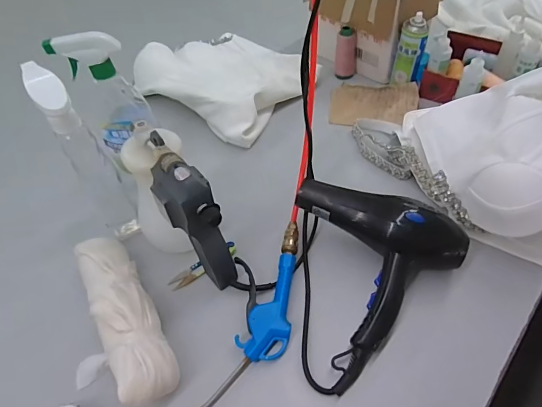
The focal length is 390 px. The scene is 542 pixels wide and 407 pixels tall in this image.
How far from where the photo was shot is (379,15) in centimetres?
73.5

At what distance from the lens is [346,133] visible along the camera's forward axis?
2.442 ft

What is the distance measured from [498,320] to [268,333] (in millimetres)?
308

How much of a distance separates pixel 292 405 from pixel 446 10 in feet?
3.448

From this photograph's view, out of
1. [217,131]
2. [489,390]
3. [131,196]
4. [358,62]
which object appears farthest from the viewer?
[358,62]

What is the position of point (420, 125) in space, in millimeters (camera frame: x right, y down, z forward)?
(254, -132, 631)

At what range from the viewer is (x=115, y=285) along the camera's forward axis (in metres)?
0.495

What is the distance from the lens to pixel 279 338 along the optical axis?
488 millimetres

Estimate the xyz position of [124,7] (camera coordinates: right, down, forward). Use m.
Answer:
(-0.445, -0.605, 1.250)

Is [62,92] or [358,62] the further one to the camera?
[358,62]

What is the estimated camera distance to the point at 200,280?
0.561 m

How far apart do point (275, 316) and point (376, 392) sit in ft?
0.495

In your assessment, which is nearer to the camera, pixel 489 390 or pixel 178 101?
pixel 489 390

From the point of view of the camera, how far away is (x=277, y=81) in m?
0.770

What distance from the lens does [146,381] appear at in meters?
0.423

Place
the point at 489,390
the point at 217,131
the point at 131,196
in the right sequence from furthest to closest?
the point at 217,131
the point at 131,196
the point at 489,390

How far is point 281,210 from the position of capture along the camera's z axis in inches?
26.33

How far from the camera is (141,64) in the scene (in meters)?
0.832

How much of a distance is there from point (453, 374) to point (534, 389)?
100.1cm

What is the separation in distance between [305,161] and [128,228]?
11.56 inches

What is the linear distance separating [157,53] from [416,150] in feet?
1.822

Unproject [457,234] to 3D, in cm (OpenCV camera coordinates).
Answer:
(25.1, 4.2, 49.6)
